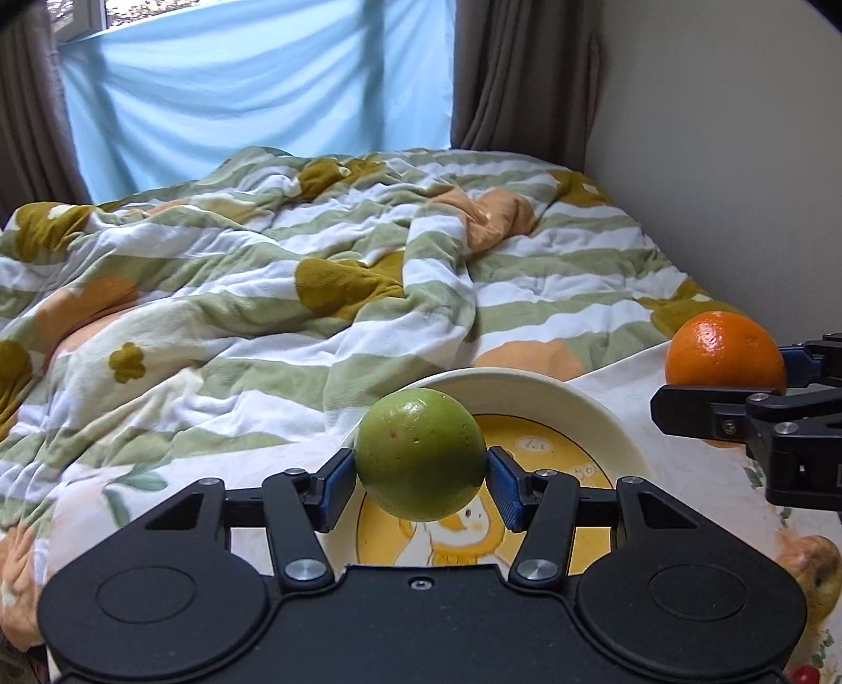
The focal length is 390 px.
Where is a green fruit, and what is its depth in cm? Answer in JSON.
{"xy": [419, 447], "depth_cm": 12.3}
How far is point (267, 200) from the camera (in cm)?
76.5
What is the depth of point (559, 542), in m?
0.069
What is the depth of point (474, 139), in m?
1.091
